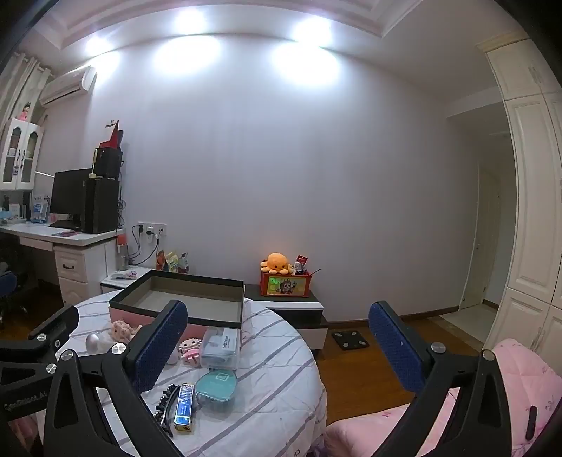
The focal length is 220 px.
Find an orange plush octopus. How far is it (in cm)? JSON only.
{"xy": [276, 264], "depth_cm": 139.7}
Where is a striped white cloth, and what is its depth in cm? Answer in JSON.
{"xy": [276, 414], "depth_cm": 21.8}
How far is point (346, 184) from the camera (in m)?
1.604
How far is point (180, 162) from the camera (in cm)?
138.0
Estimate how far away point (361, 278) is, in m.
1.751
